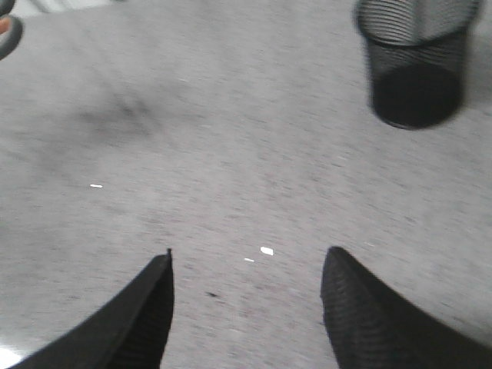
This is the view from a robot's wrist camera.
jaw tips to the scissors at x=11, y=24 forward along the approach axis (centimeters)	24.0
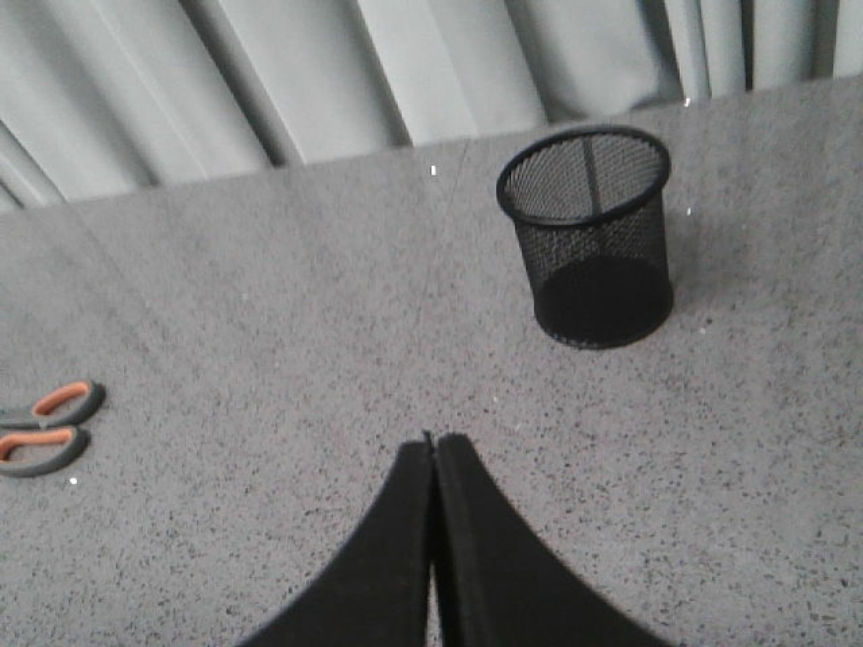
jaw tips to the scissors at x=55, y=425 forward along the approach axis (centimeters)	31.0
